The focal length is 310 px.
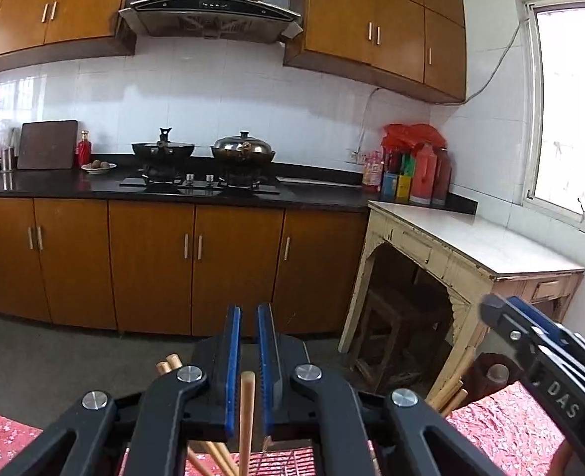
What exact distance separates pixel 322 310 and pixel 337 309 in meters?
0.085

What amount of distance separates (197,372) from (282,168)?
1.782 m

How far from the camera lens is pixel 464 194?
5.590 feet

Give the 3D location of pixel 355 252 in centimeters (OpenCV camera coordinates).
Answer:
(30.2, 6.8, 146.5)

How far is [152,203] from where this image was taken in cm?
113.4

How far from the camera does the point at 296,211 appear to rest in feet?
4.303

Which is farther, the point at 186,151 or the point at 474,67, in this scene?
the point at 474,67

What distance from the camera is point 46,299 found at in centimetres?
111.9

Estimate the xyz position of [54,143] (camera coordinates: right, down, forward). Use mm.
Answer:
(-1331, -545, 1302)

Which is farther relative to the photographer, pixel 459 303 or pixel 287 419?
pixel 459 303

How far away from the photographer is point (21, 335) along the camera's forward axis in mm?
1025

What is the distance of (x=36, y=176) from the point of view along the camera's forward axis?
3.866 ft

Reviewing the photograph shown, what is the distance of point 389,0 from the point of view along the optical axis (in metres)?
1.275

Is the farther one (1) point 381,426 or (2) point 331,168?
(2) point 331,168

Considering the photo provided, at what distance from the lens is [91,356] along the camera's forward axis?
109.7cm

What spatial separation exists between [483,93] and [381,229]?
45.77 inches

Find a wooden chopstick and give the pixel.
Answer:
[245, 415]

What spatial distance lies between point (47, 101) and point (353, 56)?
176.3cm
